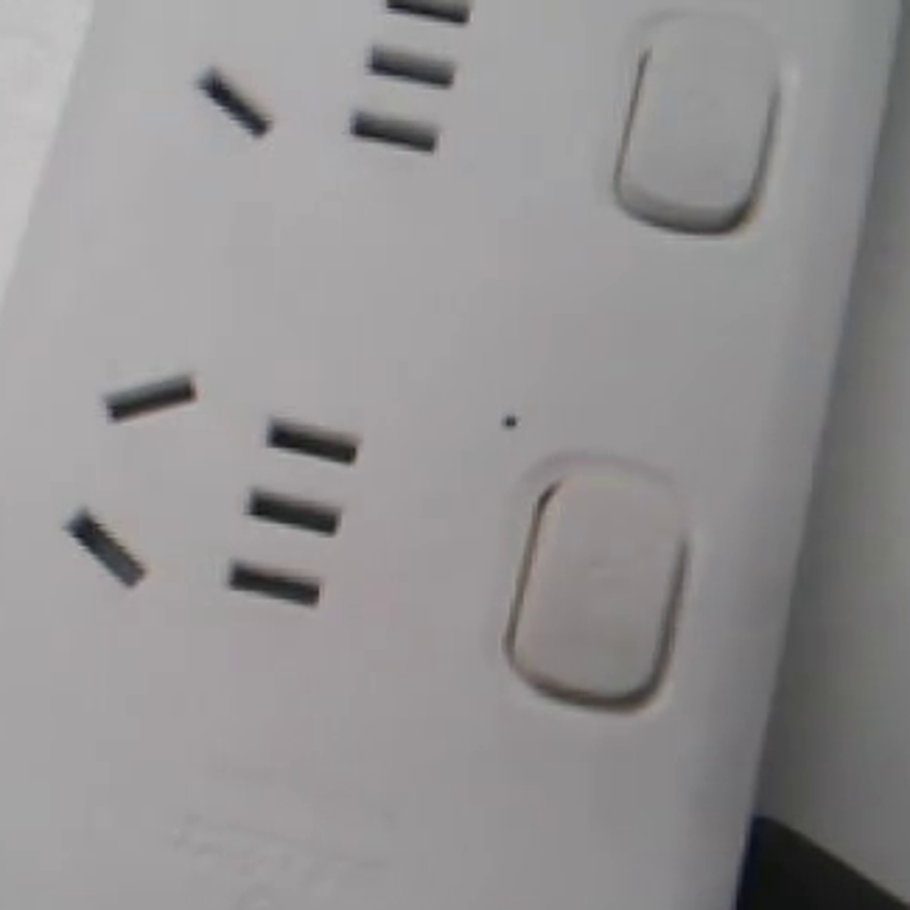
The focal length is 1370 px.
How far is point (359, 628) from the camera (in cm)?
10.9
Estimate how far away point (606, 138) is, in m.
0.12
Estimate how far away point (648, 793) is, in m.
0.11
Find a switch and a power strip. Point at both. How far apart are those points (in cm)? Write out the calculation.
Switch: pixel (707, 96), depth ≈ 12.1 cm
Power strip: pixel (303, 824), depth ≈ 10.5 cm
Gap across the image ≈ 7.1 cm
Depth gap = 12.1 − 10.5 = 1.6 cm
Straight-line distance = √(gap across the image² + depth gap²) = √(7.1² + 1.6²) = 7.3 cm
